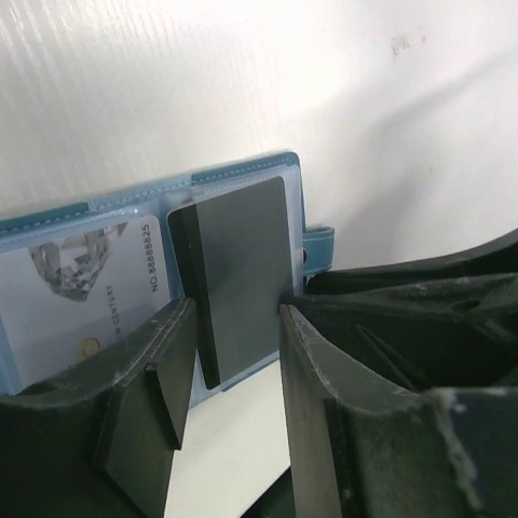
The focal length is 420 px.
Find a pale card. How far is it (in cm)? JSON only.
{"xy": [60, 292], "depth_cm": 13.3}
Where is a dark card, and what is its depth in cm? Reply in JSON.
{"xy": [243, 260], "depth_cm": 17.9}
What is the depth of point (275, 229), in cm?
18.5
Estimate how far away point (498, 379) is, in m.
0.149
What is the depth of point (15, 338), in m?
0.127
